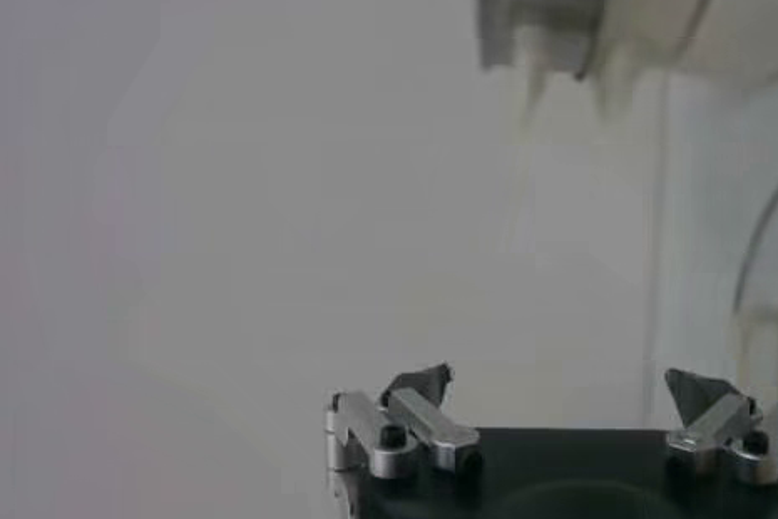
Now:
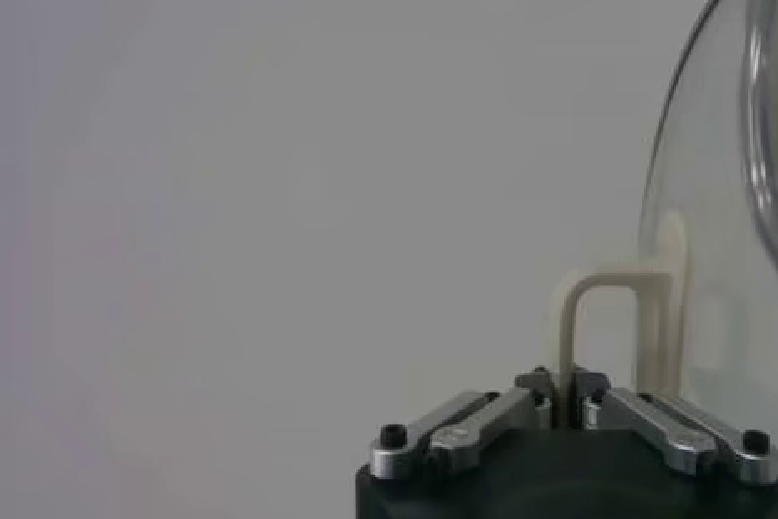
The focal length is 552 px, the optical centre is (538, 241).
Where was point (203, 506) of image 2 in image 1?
[103, 359]
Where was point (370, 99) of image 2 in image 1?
[253, 23]
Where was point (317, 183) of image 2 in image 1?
[209, 88]
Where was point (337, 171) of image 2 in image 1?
[225, 78]
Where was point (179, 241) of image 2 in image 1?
[91, 134]
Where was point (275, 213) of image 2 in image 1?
[173, 112]
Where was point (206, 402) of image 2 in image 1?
[110, 269]
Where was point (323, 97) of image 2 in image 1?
[215, 21]
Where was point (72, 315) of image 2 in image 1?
out of view
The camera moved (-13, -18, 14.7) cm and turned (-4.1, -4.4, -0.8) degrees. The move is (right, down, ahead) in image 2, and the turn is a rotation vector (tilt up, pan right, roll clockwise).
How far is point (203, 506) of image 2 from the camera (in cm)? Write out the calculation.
Same point in image 1: (103, 359)
Lens distortion: small
Corrected for the turn = (103, 359) rotated by (4.1, 4.4, 0.8) degrees = (171, 308)
Parallax in y = 308 - 506 = -198 px
Pixels from centre = 308 - 241 = 67 px
Depth = (focal length * move down - pixels from centre * move ahead) / parallax = (552 * (-18) - 67 * 14.7) / (-198) = (-9936 - 984.9) / (-198) = -10920.9 / (-198) = 55.2 cm
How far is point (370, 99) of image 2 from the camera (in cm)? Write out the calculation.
Same point in image 1: (253, 23)
Lens distortion: small
Corrected for the turn = (253, 23) rotated by (4.1, 4.4, 0.8) degrees = (300, -19)
Parallax in y = -19 - 99 = -118 px
Pixels from centre = -19 - 241 = -260 px
Depth = (focal length * move down - pixels from centre * move ahead) / parallax = (552 * (-18) - (-260) * 14.7) / (-118) = (-9936 - (-3822)) / (-118) = -6114 / (-118) = 51.8 cm
